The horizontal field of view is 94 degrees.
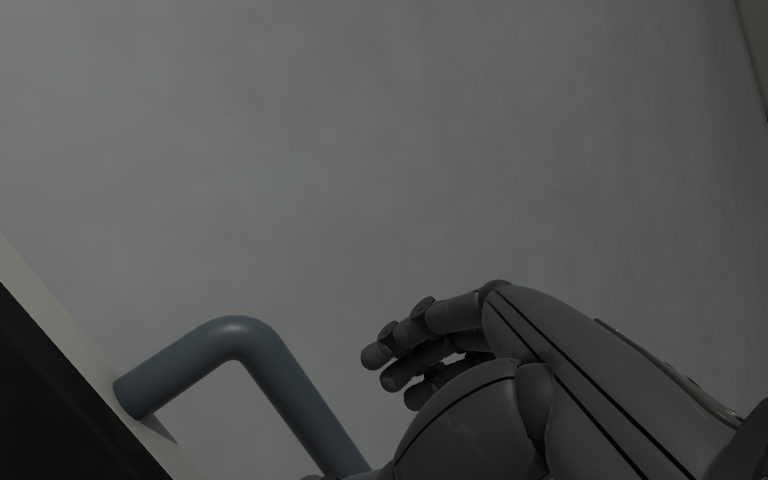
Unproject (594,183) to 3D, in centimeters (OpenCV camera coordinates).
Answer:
(27.6, -7.4, 47.1)

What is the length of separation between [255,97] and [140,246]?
119mm

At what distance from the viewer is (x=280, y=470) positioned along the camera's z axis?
231 millimetres

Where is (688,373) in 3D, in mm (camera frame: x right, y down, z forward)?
(485, 213, 573)

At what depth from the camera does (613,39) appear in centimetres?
53.8

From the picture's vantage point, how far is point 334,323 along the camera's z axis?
260 millimetres

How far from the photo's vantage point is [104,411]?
0.327 feet

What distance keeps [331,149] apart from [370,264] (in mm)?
92

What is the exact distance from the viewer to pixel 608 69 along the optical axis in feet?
1.710

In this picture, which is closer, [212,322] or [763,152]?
[212,322]

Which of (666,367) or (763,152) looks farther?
(763,152)

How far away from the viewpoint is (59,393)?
0.294ft

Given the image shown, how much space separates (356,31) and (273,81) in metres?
0.090

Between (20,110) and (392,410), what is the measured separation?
0.290 m

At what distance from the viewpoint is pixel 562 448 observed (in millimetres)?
61

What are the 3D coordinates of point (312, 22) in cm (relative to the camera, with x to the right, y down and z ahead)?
(-5.4, -16.4, 27.2)

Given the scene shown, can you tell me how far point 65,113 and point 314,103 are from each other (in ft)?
0.472

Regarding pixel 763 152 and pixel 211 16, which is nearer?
pixel 211 16

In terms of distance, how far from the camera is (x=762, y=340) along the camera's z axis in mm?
794

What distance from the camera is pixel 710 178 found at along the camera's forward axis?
27.94 inches

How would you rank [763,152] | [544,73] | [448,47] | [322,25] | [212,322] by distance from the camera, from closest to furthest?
[212,322] < [322,25] < [448,47] < [544,73] < [763,152]

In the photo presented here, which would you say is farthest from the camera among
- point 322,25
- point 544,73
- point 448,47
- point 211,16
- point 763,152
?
point 763,152

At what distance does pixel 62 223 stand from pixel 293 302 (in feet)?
0.427
